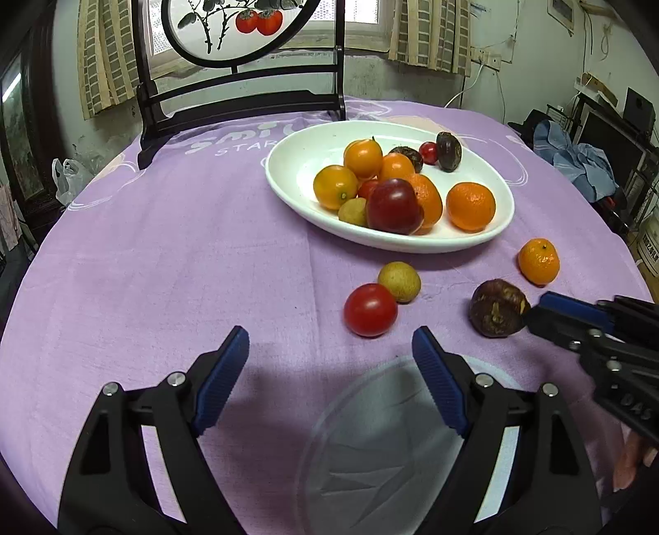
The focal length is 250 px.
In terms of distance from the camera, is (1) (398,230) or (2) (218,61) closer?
(1) (398,230)

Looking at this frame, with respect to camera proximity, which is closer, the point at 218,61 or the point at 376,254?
the point at 376,254

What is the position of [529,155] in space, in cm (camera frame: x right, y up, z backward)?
(37.7, 19.8, -33.4)

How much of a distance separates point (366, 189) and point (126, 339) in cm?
21.5

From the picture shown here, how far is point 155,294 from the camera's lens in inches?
6.14

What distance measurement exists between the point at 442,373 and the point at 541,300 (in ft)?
0.373

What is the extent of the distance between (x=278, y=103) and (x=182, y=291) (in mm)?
344

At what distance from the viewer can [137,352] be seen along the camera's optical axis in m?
0.125

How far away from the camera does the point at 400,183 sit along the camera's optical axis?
0.147 metres

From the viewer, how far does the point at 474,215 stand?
7.01 inches

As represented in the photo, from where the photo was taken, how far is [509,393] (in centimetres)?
6.2

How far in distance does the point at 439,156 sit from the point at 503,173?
0.114m

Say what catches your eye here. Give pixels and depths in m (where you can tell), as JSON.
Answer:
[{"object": "orange", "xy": [538, 261], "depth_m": 0.158}, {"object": "dark brown fruit", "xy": [497, 307], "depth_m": 0.124}, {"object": "small yellow-green fruit", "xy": [398, 281], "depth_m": 0.148}, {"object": "white oval bowl", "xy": [288, 181]}, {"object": "red tomato", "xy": [370, 310], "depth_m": 0.131}, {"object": "dark wooden chair", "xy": [239, 103], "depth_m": 0.346}]

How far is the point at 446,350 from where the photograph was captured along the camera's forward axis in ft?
0.447

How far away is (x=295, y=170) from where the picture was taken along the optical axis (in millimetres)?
252

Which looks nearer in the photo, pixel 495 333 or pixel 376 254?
pixel 495 333

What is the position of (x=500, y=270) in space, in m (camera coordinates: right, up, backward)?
(0.145, -0.008, -0.178)

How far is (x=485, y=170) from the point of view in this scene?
0.246 meters
